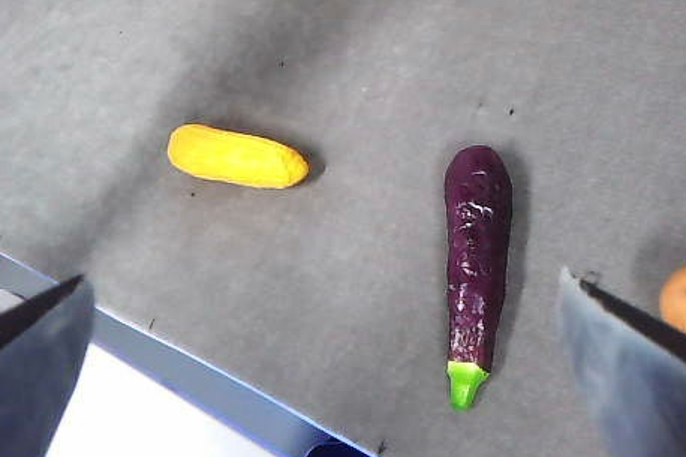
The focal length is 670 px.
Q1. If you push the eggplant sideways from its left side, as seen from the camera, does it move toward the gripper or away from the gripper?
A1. away from the gripper

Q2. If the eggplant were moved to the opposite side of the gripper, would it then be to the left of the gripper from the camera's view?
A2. yes

